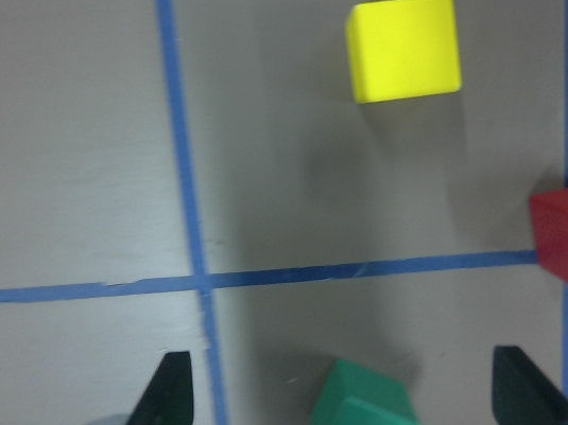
Operator: Along the approach vector, what's the offset from the TCP to the yellow cube at (401, 40)?
Robot: 10.4 centimeters
Operator: What is the Euclidean distance from the gripper fingertips to the green cube at (362, 403)?
Robot: 14.3 centimeters
Operator: I need to center on the yellow cube at (401, 40). Shift left or right?
Robot: right
